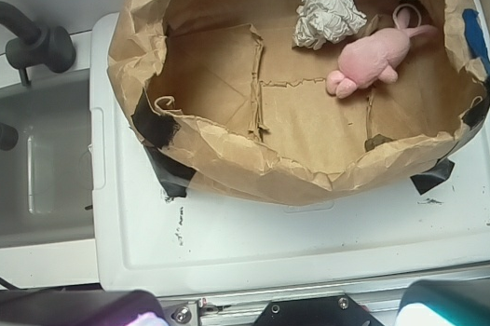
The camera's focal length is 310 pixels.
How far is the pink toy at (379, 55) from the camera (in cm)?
27.2
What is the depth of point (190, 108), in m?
0.298
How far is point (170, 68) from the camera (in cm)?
30.2
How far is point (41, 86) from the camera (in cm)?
33.8
